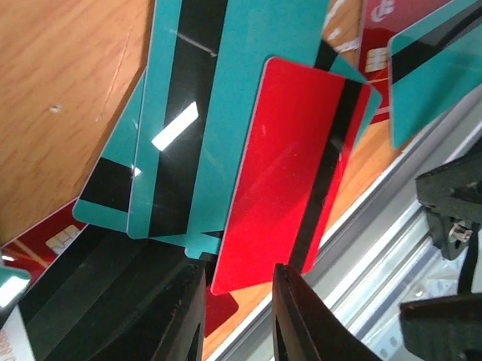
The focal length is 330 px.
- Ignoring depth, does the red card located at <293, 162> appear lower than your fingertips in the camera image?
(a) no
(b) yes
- a
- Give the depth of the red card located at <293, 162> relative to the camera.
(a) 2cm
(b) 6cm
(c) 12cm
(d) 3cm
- c
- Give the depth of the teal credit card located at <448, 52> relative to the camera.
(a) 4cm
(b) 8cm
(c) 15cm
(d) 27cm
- c
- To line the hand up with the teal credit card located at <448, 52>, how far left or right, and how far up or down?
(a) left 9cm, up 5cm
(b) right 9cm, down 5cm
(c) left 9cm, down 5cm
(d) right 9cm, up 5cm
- d
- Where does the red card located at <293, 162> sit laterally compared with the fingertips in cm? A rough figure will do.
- Right 2cm.
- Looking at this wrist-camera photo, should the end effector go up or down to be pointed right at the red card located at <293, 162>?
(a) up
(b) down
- a
